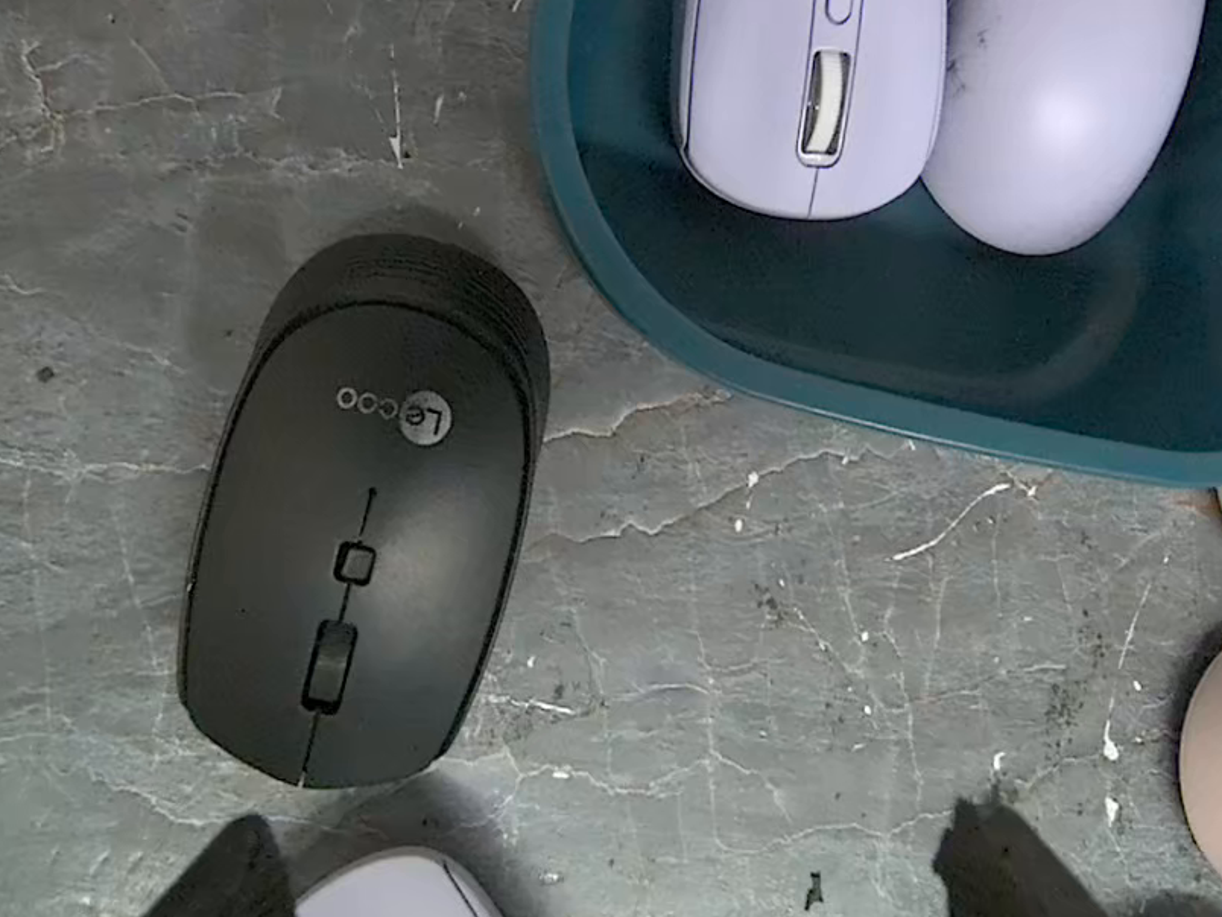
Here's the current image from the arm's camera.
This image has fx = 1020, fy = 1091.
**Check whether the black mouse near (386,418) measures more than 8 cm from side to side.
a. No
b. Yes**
a

